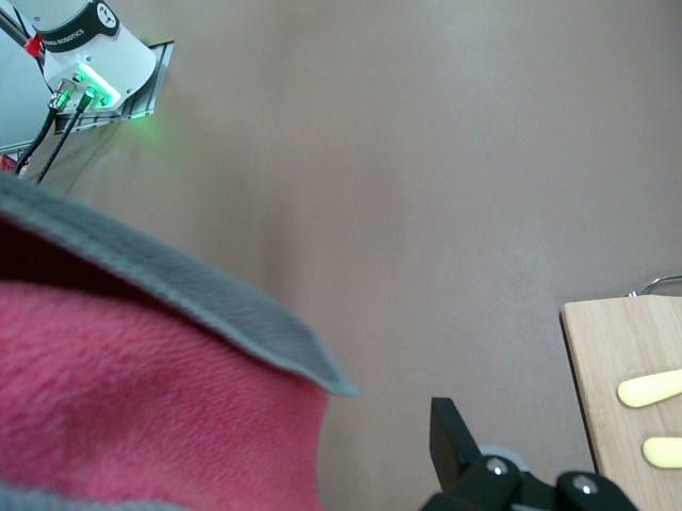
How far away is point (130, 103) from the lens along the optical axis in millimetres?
760

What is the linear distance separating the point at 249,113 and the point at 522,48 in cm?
41.2

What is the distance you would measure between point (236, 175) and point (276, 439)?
19.96 inches

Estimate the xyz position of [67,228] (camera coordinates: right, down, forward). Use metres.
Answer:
(-0.076, -0.008, 0.113)

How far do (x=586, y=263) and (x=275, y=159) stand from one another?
42.1cm

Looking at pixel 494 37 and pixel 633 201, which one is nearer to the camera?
pixel 633 201

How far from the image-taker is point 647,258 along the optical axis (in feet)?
1.35

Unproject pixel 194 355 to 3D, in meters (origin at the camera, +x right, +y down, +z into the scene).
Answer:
(-0.050, 0.033, 0.139)

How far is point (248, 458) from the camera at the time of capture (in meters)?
0.15

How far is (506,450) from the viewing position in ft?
1.23

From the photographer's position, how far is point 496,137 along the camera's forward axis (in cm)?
51.7

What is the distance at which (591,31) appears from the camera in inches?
21.49

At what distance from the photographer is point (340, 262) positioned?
0.50 meters

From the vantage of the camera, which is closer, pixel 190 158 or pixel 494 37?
pixel 494 37

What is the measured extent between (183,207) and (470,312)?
1.415 feet

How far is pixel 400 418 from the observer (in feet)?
1.35

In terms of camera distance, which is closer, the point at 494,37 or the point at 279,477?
the point at 279,477

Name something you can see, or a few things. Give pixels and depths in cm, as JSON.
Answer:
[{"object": "cloth", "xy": [139, 383], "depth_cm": 11.9}]
